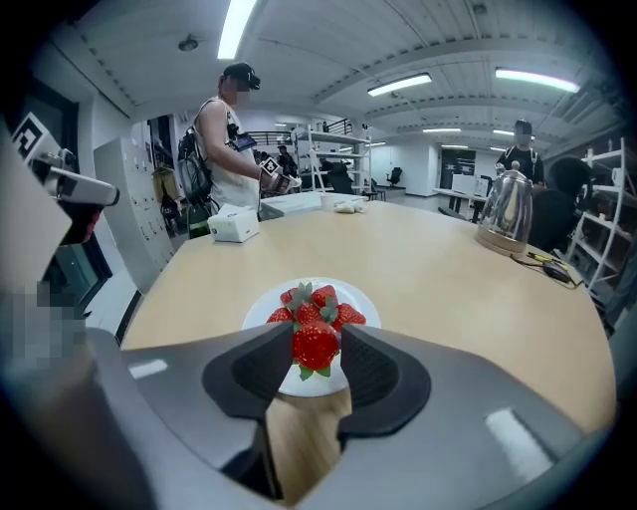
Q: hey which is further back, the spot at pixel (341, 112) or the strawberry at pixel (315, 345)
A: spot at pixel (341, 112)
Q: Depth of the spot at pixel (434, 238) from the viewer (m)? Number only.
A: 0.341
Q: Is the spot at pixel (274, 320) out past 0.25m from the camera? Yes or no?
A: no
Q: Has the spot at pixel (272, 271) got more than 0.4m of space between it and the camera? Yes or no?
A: no
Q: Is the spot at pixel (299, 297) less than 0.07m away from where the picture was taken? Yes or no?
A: no
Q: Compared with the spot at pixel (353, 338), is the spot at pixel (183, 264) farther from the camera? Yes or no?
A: yes
